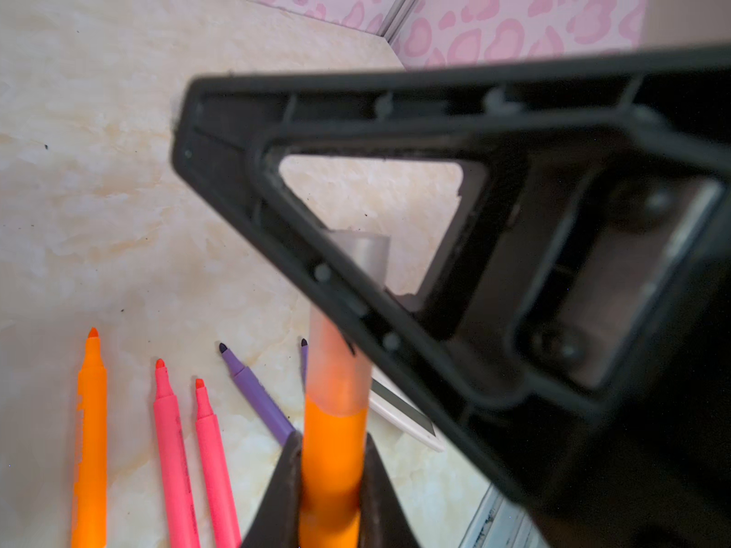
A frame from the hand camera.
How long would a straight line from the orange pen near (334, 465) to the table near (41, 190) be? Answer: 292 mm
How long would a straight line from the spot at (75, 157) to the spot at (136, 360) be? Answer: 170 mm
How long would a straight line from the spot at (56, 129) to the spot at (88, 277) be? Answer: 132 mm
How long would a straight line from the spot at (122, 35) to the spot at (314, 470) be? Answer: 445 mm
Is the orange pen near (334, 465) further back in the scene than the spot at (75, 157)? Answer: No
Checking: how far is the table near (41, 190) from my camera right now? Answer: 203 mm
Work out which of the spot at (122, 35) and the spot at (57, 191) is closer to the camera. Answer: The spot at (57, 191)
